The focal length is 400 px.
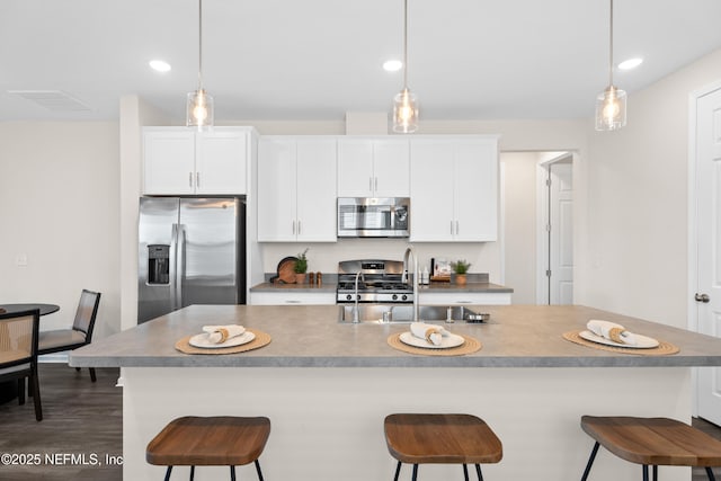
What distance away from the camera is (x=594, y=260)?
425cm

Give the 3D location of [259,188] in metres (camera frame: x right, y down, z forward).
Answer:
(-1.02, -0.52, 4.04)

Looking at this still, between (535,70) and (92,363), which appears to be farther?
(535,70)

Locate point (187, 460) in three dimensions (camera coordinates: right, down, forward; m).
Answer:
(-0.55, 0.70, 1.29)

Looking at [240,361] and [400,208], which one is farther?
[400,208]

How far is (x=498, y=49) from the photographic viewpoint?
9.30 ft

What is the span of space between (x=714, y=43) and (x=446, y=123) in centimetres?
225

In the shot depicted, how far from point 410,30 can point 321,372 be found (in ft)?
7.13

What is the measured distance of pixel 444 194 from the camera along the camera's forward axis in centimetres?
408

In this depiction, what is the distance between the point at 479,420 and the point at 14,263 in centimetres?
527

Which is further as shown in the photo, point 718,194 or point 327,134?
point 327,134

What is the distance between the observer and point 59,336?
12.1ft

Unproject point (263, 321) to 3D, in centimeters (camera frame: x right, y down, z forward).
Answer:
(-51, 42, 208)

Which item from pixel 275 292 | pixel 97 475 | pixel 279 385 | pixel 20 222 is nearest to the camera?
pixel 279 385

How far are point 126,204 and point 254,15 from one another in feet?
7.51

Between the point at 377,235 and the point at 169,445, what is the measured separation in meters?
2.97

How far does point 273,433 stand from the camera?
1715 millimetres

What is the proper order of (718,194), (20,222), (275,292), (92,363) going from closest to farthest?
1. (92,363)
2. (718,194)
3. (275,292)
4. (20,222)

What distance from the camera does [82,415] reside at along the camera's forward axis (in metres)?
3.09

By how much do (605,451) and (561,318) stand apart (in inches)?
25.4

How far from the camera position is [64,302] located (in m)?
4.52

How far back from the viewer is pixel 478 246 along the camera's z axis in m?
4.44

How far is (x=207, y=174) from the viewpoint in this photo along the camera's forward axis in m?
3.80
